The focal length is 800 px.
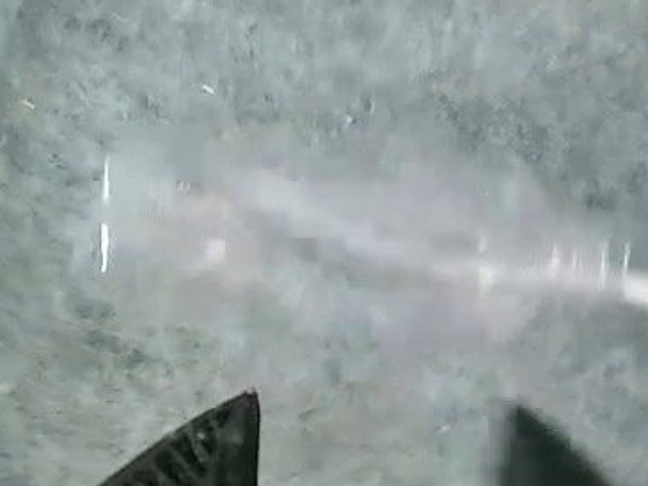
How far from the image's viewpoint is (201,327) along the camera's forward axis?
0.211 metres

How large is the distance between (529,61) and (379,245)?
0.058 meters

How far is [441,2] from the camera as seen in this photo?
0.199m

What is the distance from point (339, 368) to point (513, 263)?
0.172 ft

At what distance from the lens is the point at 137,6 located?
8.06 inches

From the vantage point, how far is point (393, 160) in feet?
0.663

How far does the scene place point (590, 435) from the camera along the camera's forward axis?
21.0cm

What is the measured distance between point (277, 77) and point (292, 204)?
32 millimetres

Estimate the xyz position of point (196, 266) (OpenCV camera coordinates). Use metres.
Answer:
(-0.033, 0.006, 0.209)

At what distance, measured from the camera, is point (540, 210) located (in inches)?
7.94

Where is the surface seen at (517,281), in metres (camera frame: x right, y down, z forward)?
(0.049, 0.010, 0.203)

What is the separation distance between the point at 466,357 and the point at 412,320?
0.017 m

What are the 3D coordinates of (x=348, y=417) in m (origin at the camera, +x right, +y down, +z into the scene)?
(0.007, 0.047, 0.210)

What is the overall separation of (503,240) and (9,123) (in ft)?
0.424

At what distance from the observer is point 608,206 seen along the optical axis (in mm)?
201

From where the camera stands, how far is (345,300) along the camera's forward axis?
206 mm

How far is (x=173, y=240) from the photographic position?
20.9 cm
